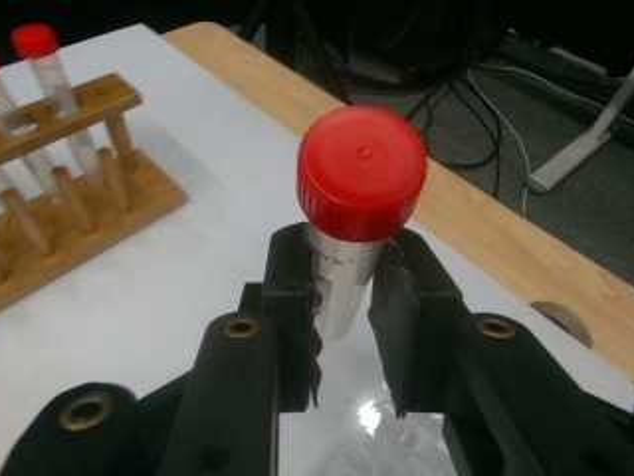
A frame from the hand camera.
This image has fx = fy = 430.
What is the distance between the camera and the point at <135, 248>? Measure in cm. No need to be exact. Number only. 31
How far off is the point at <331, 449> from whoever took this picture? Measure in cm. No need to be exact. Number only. 24
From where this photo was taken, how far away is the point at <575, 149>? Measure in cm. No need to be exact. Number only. 141
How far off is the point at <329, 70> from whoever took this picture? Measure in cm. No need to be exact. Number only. 145
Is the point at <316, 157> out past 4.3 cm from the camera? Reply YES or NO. YES
